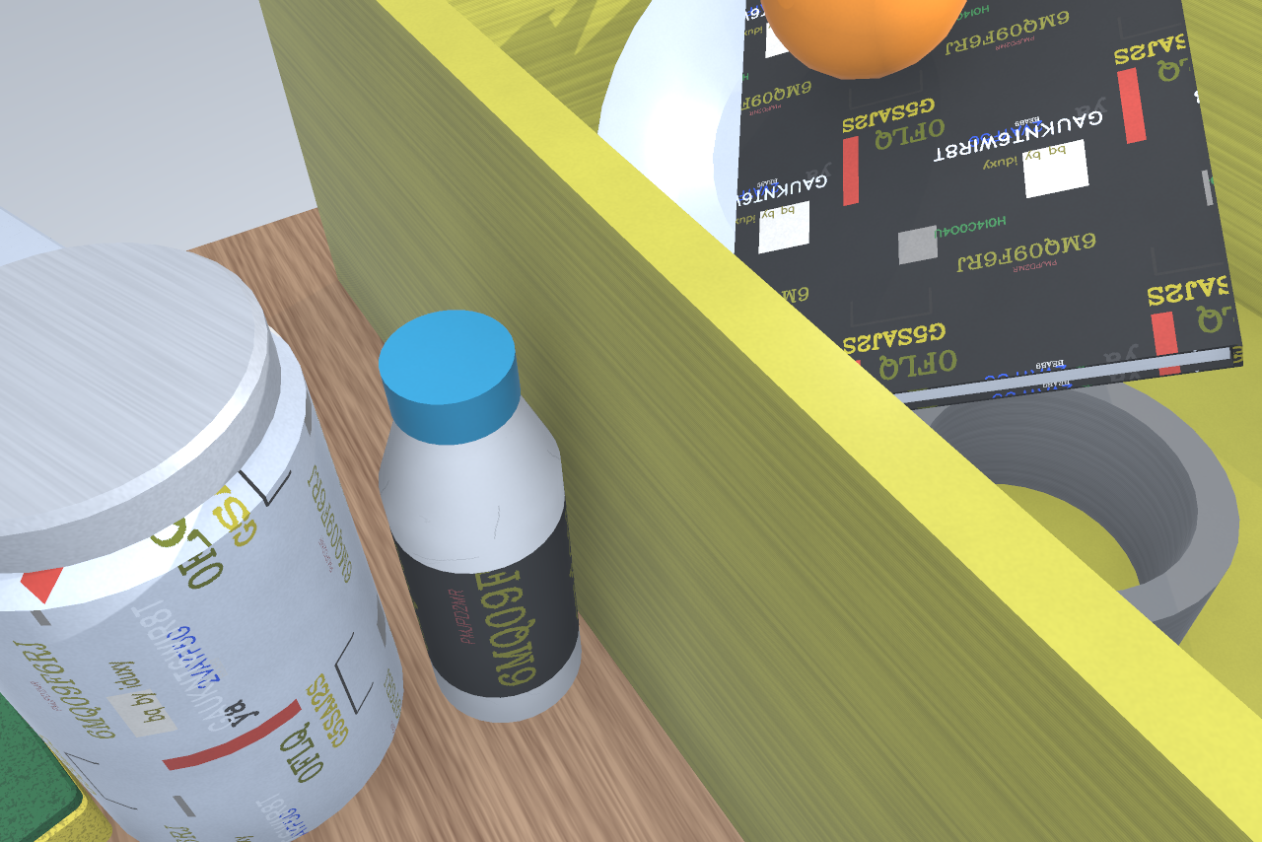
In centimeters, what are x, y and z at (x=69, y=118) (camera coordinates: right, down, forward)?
(-113.1, -60.8, 223.3)

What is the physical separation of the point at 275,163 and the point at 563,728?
199.2 cm

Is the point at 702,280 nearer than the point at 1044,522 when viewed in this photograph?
Yes

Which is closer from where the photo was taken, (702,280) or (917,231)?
(702,280)

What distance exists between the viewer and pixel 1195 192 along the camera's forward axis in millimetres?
275

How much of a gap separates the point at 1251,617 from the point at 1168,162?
147 millimetres

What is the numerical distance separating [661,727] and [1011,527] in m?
0.19

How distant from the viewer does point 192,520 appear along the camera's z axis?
0.696ft

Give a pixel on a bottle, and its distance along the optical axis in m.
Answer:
(478, 518), 0.255 m

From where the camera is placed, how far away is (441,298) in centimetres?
33.1

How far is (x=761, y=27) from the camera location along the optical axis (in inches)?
14.50

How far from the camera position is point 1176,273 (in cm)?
26.9

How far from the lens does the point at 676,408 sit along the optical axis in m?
0.21

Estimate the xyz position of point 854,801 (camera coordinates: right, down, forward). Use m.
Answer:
(0.044, 0.076, 0.220)

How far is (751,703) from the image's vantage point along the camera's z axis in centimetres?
24.8

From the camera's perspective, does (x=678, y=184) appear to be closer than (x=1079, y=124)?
No

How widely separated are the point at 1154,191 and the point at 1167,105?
26 millimetres

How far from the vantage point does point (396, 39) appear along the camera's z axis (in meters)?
0.27
